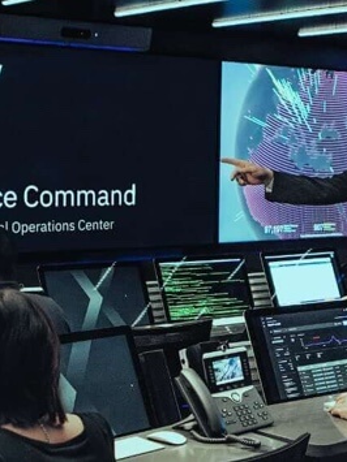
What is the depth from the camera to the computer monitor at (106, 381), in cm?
302.5
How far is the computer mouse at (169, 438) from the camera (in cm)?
305.7
